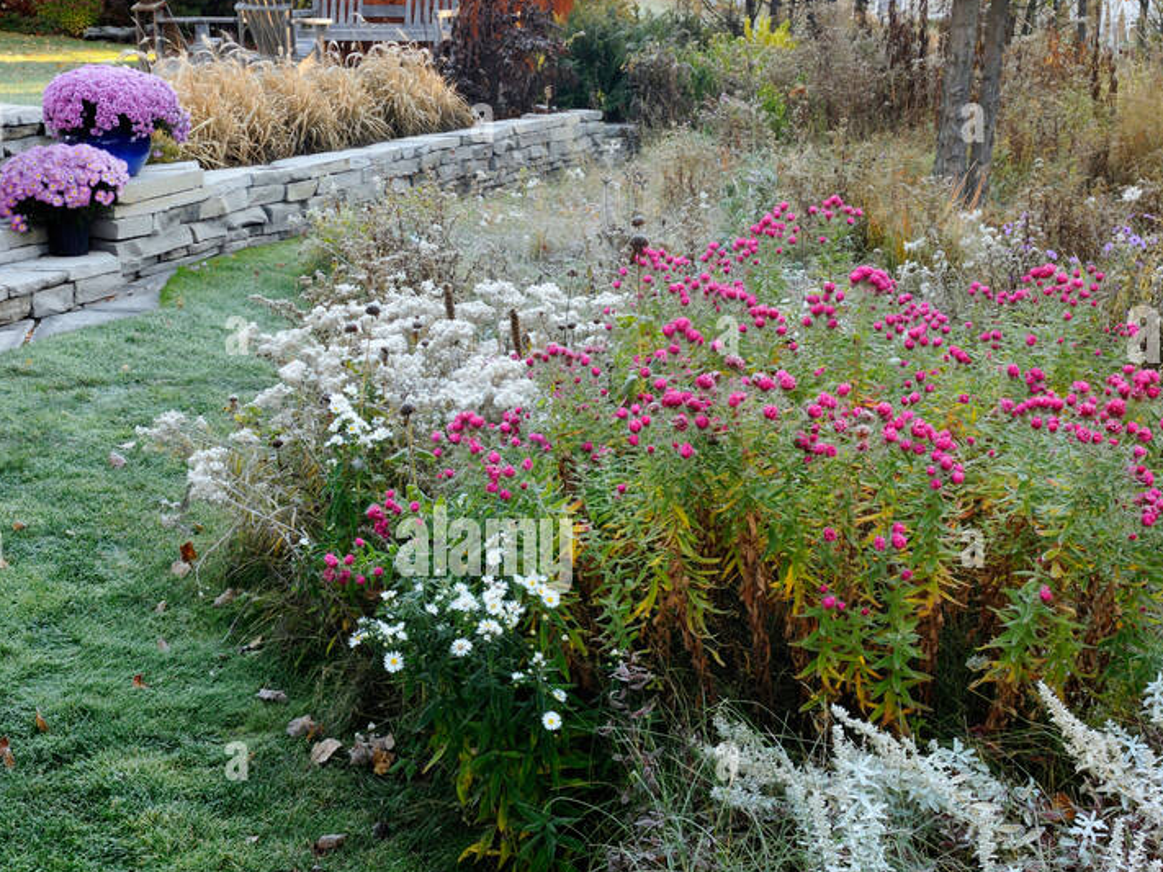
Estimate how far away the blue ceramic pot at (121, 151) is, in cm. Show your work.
Endpoints: (85, 140), (151, 140)
True span: about 38.1 cm
Apparent span = 151 - 85 = 66 px
Focal length: about 1330 px
Depth = focal length * true span / apparent span = 1330 * 38.1 / 66 = 767.8 cm
